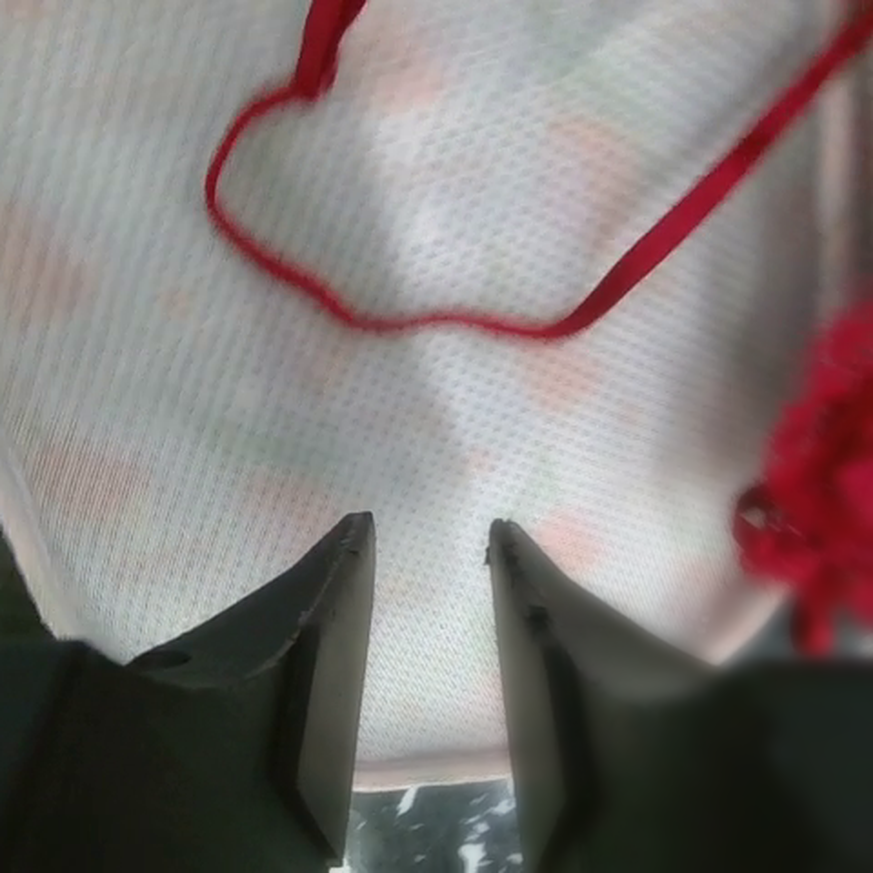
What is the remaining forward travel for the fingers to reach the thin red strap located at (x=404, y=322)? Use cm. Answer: 3.6
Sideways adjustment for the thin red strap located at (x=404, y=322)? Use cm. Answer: 0.6 left
